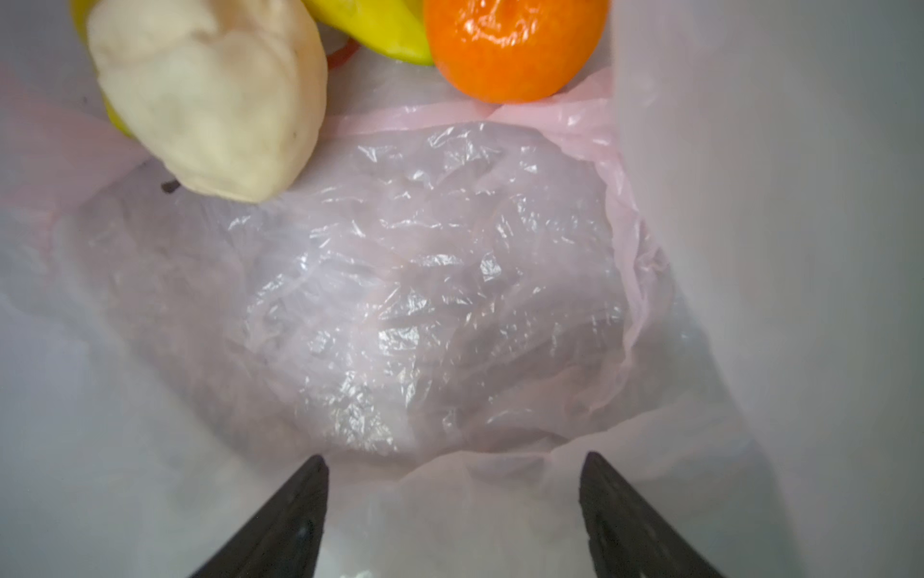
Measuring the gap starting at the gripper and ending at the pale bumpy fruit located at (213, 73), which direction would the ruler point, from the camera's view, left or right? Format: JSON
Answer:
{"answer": "left"}
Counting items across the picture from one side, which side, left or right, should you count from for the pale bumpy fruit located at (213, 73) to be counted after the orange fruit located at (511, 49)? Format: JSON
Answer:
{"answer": "right"}
